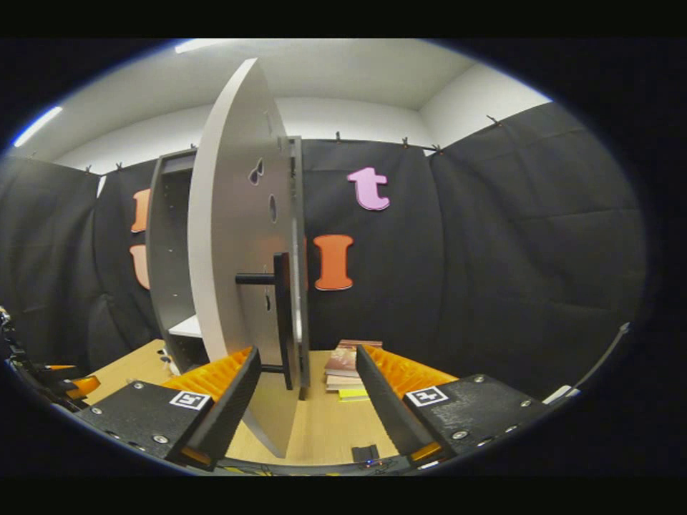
Operator: How far away does pixel (398, 203) sit from the point where this was shot (cm)? Roughly is fine. Tell me briefly.
Robot: That's 86cm.
Operator: How far off is the door located at (234, 257) from whoever took this picture (cm)? Roughly is fine. Tell me briefly.
Robot: The depth is 13cm.
Operator: I need to know: is pixel (232, 218) nearer the camera than pixel (418, 164) is?
Robot: Yes.
Operator: Next, the distance between pixel (418, 164) and the door located at (234, 257). Measure in cm. Roughly is fine. Tell me briefly.
Robot: It comes to 101cm.
Operator: In this image, which is closer: pixel (320, 218) or pixel (153, 282)? Tell me briefly.
Robot: I'd say pixel (153, 282).
Operator: Can you estimate how far pixel (232, 218) is from pixel (431, 168) (cm)? Roughly is fine. Tell me briefly.
Robot: It's about 104cm.
Operator: How far does the camera sit from pixel (371, 143) (cm)? Roughly is fine. Tell me briefly.
Robot: I'd estimate 93cm.
